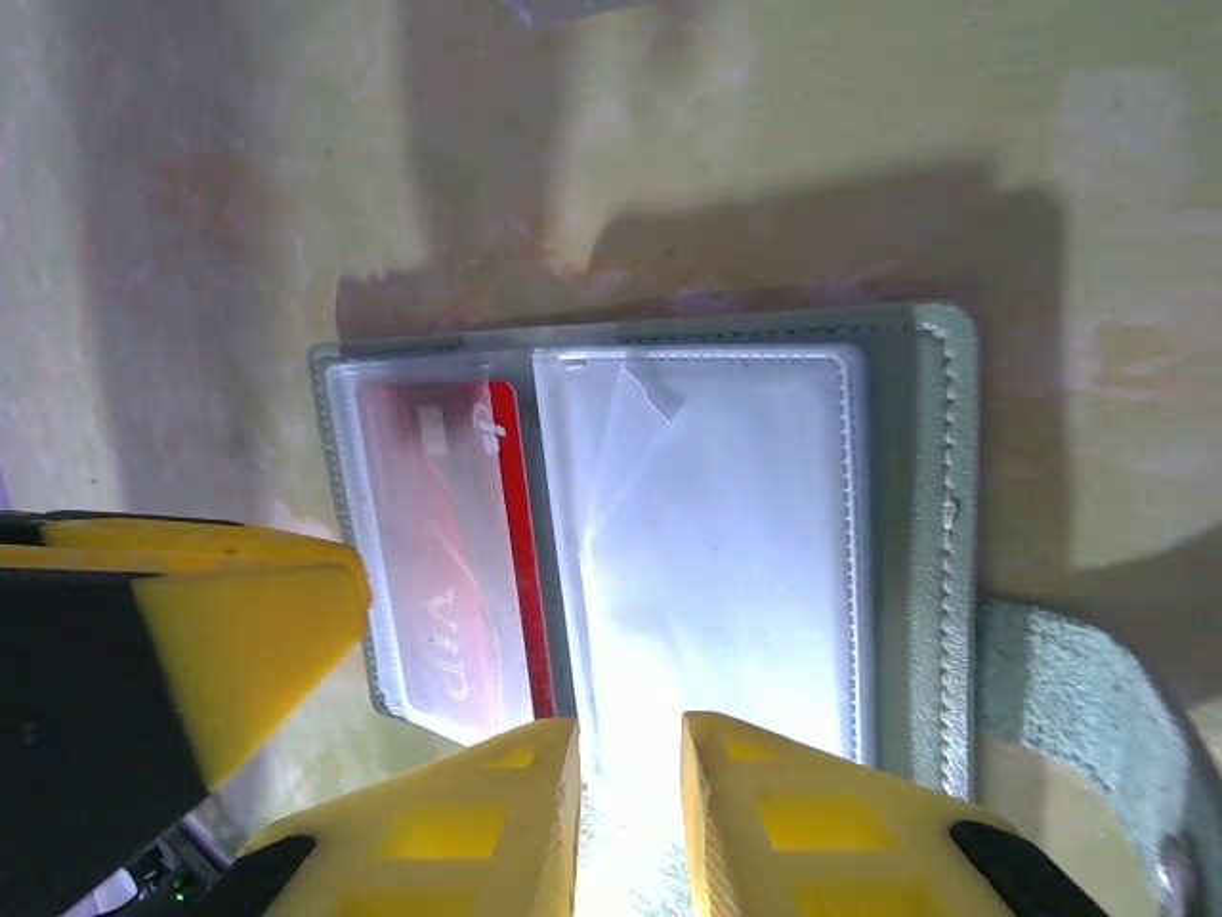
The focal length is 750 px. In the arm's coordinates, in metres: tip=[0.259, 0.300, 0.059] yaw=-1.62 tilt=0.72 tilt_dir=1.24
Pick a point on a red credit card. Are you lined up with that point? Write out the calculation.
Red credit card: at (443, 440)
Going straight down, the gripper lands at: (774, 639)
Error right in the image ≈ -0.076 m
Error up in the image ≈ 0.024 m
Image right, in the arm's axes = (cos(yaw), sin(yaw)) = (cos(-1.62), sin(-1.62)) = (-0.049, -0.999)
Image up, in the arm's axes = (-sin(yaw), cos(yaw)) = (0.999, -0.049)
Move = error right * image right + error up * image up = -0.076 * (-0.049, -0.999) + 0.024 * (0.999, -0.049) = (0.028, 0.075) m
Goal = tip + move = (0.259, 0.300) + (0.028, 0.075) = (0.287, 0.375) m
Distance to move = sqrt(0.028^2 + 0.075^2) = 0.080 m
Lined up (within 0.02 m)? 0.080 >= 0.02, so no
